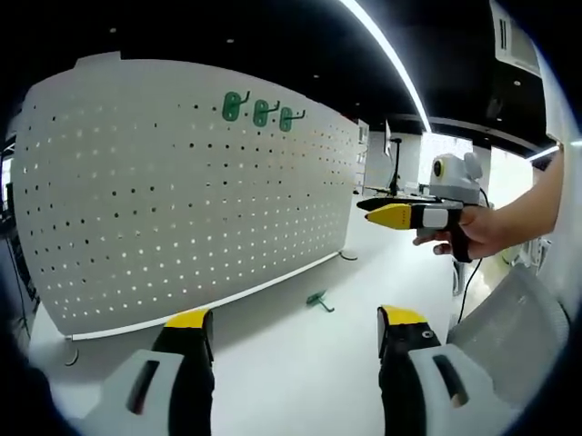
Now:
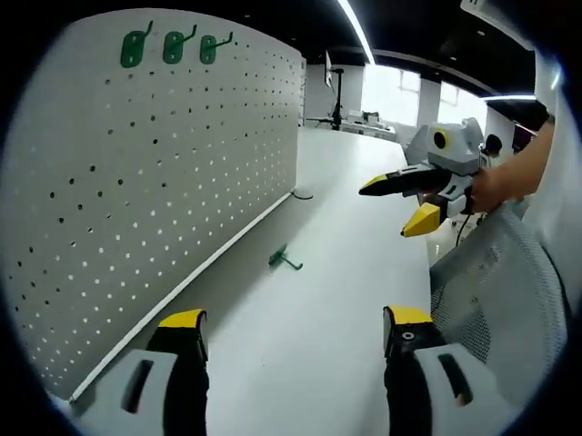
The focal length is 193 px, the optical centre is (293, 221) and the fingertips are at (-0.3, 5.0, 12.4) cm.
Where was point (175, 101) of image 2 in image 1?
[259, 156]
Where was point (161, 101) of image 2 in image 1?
[248, 153]
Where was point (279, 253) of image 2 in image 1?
[317, 296]
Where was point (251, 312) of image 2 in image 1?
[280, 335]
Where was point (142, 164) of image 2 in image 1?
[213, 198]
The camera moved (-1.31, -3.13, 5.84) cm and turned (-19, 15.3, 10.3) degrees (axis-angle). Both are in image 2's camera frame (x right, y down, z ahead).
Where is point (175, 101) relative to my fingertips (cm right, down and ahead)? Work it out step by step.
In image 1: (259, 156)
Lens distortion: too large to triangulate
Estimated depth: about 15.3 cm
Right of the camera: about -13.1 cm
Down from the camera: about -13.4 cm
Offset = (right, down, depth) - fingertips = (-13.1, -13.4, 15.3) - (-0.3, 5.0, 12.4) = (-12.8, -18.4, 2.9) cm
Would the fingertips close on that exact spot? no
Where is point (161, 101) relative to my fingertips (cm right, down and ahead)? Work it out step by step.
In image 1: (248, 153)
Lens distortion: too large to triangulate
Estimated depth: about 13.7 cm
Right of the camera: about -14.0 cm
Down from the camera: about -12.8 cm
Offset = (right, down, depth) - fingertips = (-14.0, -12.8, 13.7) - (-0.3, 5.0, 12.4) = (-13.7, -17.8, 1.3) cm
Would the fingertips close on that exact spot? no
